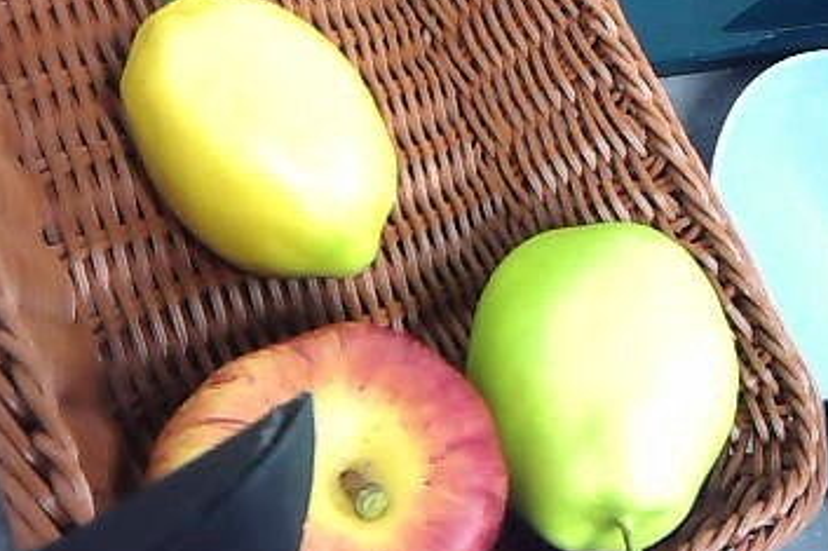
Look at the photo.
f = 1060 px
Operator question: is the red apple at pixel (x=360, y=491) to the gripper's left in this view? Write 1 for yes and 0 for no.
1
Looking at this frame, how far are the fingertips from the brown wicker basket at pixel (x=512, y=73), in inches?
8.9in
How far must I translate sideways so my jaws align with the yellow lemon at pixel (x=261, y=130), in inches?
3.0in left
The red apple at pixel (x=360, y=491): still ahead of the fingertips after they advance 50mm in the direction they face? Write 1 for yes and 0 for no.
1
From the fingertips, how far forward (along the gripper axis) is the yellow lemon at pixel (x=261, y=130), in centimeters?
13.8cm
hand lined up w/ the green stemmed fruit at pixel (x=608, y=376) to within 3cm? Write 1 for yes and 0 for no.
0
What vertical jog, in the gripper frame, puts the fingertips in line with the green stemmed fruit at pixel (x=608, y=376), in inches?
2.0in down
